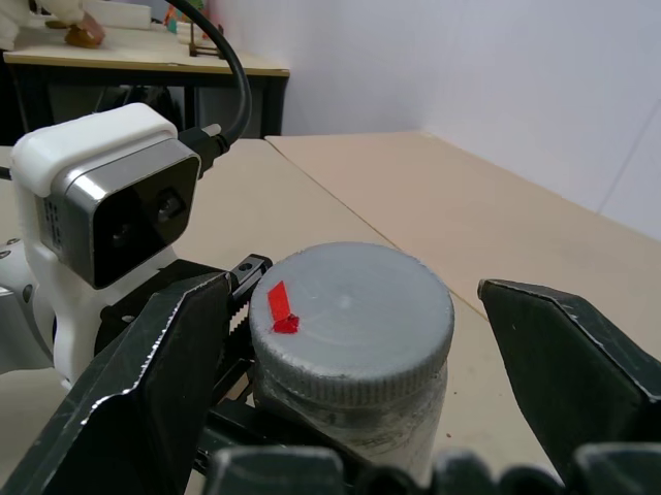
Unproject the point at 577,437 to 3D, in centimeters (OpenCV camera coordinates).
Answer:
(4.4, 3.3, 6.9)

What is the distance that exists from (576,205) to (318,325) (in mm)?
718

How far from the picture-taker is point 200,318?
0.269ft

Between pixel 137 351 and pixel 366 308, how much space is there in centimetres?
5.0

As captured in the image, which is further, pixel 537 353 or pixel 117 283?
pixel 117 283

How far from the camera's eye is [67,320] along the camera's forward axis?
0.132 metres

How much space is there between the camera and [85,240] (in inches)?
4.49

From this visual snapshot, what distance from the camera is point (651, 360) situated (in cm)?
6.2

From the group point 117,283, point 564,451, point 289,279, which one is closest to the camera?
point 564,451

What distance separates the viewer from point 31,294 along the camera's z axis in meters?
0.162

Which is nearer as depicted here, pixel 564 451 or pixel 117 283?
pixel 564 451

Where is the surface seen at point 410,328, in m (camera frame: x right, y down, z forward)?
(0.019, 0.018, 0.090)

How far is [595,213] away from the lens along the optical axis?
0.648 meters

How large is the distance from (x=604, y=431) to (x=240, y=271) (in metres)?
0.121

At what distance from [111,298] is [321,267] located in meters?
0.083

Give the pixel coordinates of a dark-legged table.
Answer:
(146, 73)

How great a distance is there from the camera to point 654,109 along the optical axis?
567 mm

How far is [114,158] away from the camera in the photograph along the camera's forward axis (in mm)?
116
